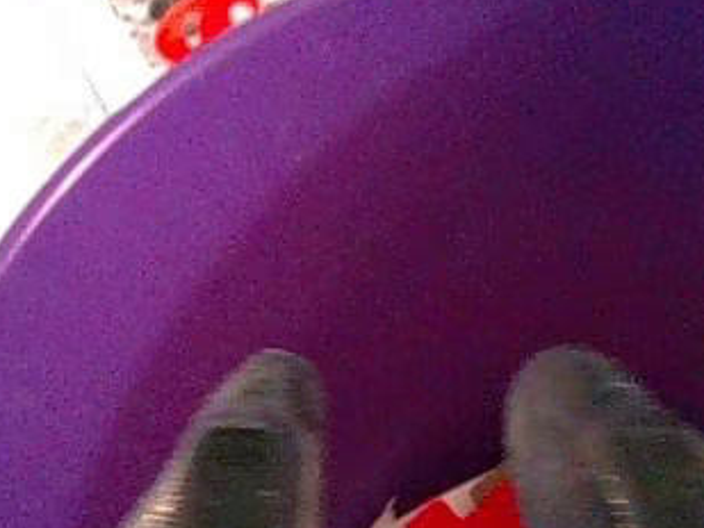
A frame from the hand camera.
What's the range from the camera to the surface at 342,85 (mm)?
~276 millimetres

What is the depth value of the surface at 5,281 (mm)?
~251 millimetres

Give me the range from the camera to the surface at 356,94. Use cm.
~27.9 centimetres

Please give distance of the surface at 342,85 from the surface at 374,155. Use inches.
~1.1 inches

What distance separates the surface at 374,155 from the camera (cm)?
~29.3 centimetres

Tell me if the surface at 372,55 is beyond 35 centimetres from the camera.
No

